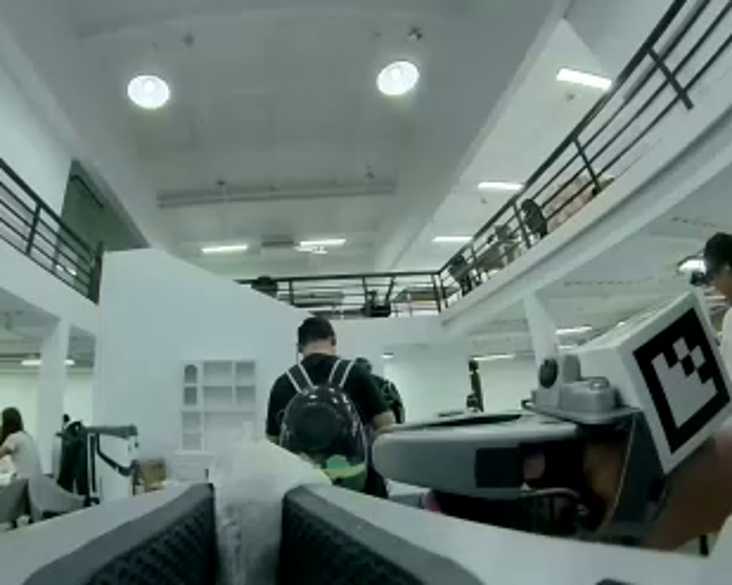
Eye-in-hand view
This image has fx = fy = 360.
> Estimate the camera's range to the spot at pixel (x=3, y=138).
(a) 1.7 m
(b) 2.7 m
(b) 2.7 m
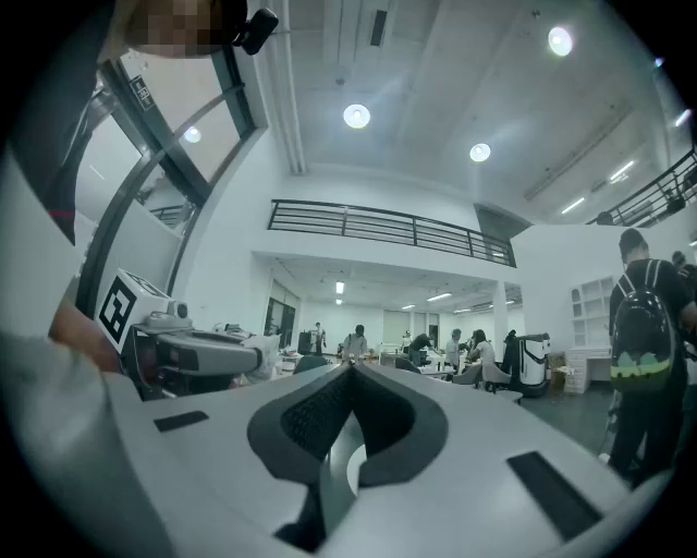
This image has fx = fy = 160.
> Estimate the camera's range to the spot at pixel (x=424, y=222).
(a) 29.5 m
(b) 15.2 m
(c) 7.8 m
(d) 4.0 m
(d) 4.0 m
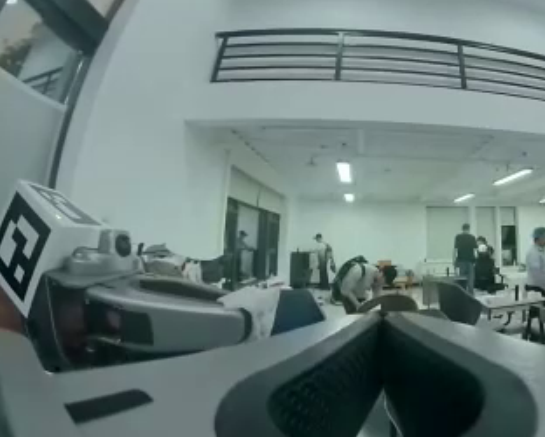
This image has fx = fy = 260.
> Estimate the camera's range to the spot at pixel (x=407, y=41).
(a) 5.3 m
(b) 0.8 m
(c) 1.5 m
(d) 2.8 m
(d) 2.8 m
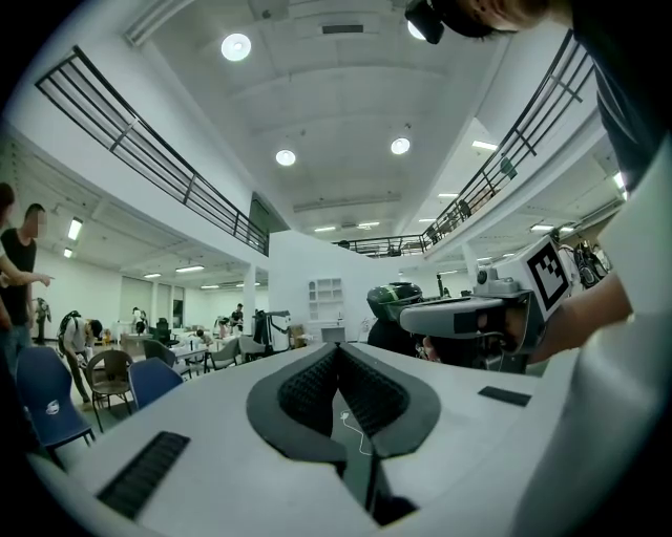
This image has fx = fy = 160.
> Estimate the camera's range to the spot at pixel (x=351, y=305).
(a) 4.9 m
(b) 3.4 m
(a) 4.9 m
